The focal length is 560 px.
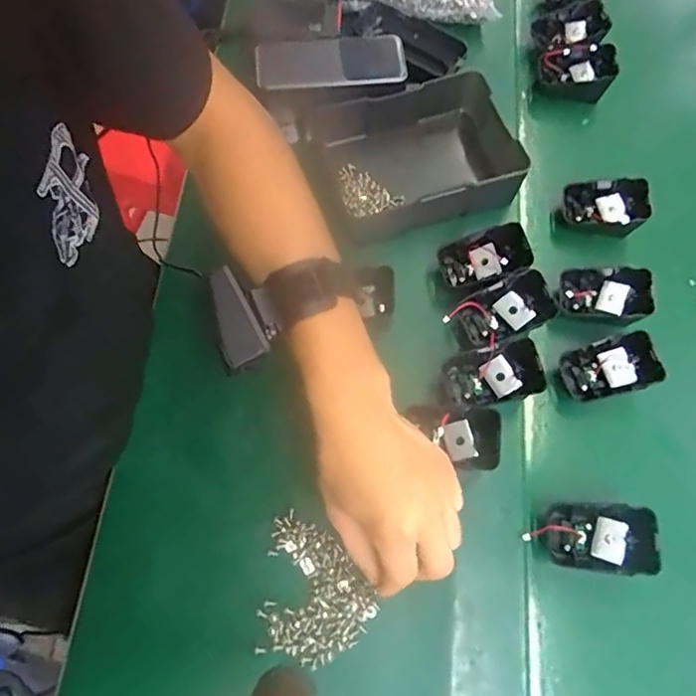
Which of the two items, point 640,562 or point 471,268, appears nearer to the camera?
point 640,562

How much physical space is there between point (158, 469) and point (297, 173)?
0.765ft

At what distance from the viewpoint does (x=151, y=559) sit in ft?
1.26

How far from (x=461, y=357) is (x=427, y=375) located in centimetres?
3.7

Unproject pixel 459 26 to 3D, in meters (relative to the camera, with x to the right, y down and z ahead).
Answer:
(0.111, -0.320, 0.553)

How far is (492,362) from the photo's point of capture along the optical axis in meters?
0.42

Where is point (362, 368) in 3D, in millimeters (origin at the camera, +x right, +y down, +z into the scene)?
(9, 13, 353)

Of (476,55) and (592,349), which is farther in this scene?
(476,55)

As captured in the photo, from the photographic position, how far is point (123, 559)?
1.261 feet

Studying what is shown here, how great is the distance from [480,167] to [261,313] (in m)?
0.27

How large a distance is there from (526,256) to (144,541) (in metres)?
0.35

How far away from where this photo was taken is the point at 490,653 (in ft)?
1.22

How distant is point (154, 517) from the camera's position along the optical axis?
39.4cm

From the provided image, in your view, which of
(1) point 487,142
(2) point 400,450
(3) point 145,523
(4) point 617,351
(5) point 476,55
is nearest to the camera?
(2) point 400,450

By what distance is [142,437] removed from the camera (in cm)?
41.2

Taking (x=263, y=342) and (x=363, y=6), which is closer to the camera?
(x=263, y=342)

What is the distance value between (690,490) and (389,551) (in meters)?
0.28

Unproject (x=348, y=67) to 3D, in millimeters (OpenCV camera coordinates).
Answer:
(0, -243, 481)

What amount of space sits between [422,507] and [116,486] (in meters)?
0.22

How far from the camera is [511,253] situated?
43.7 cm

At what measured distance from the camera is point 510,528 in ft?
1.28

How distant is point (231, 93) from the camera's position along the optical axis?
13.85 inches

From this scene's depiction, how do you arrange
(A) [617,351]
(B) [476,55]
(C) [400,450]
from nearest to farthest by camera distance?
(C) [400,450] → (A) [617,351] → (B) [476,55]
